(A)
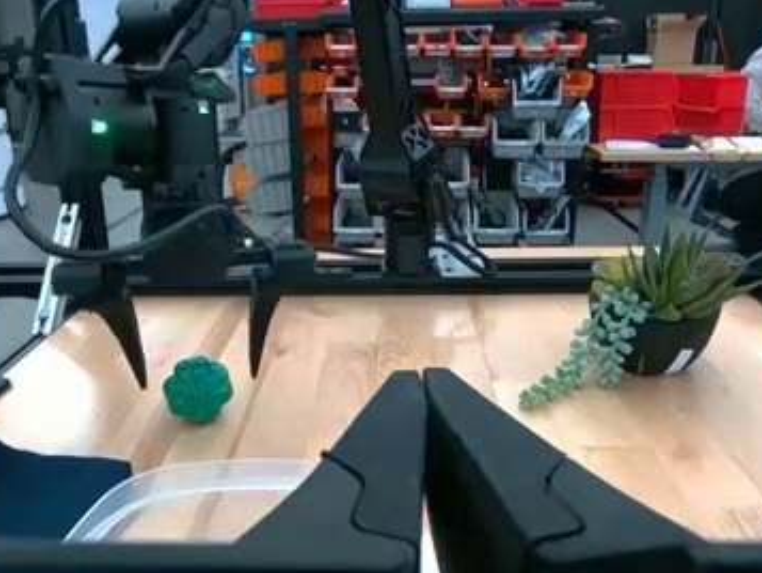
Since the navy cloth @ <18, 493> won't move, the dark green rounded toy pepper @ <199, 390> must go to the left in the image to meet it.
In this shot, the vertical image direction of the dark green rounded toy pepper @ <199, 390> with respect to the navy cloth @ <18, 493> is up.
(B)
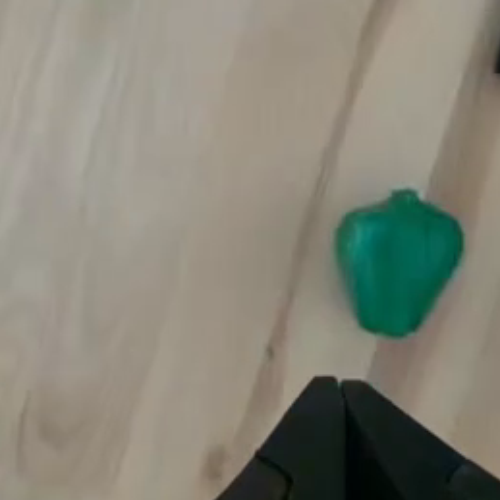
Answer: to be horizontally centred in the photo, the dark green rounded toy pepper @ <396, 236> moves left.
